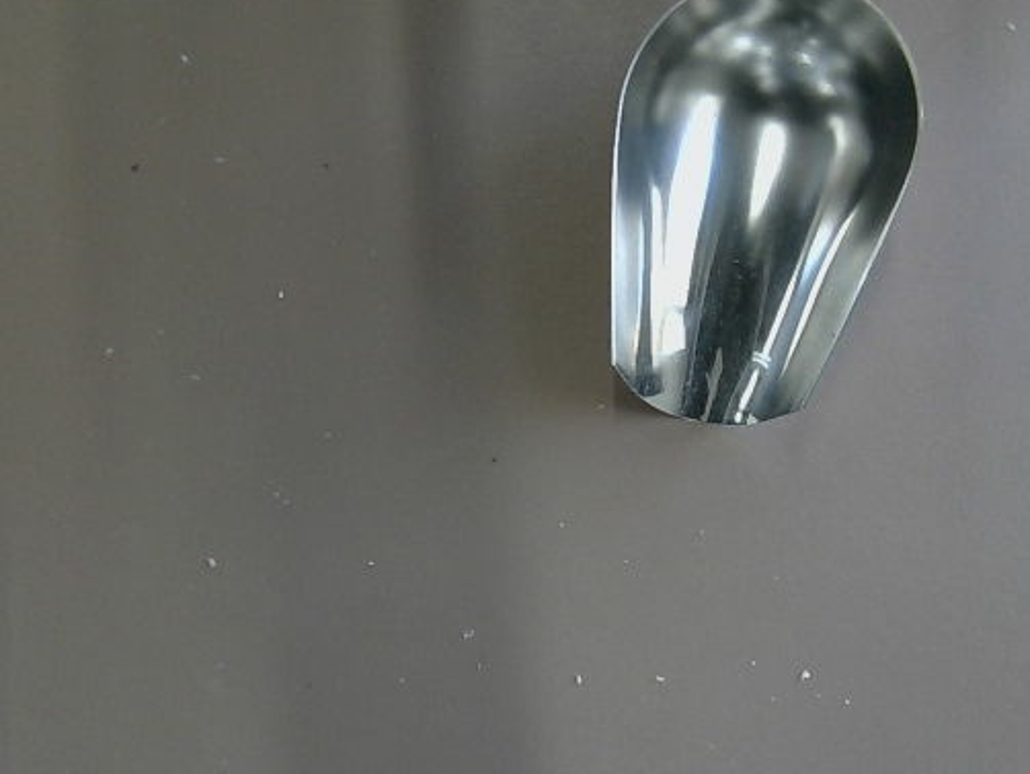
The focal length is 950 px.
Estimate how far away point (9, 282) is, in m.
0.34
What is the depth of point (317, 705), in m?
0.34
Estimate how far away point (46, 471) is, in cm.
33.9
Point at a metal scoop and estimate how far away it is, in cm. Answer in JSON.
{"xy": [768, 105], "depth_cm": 31.2}
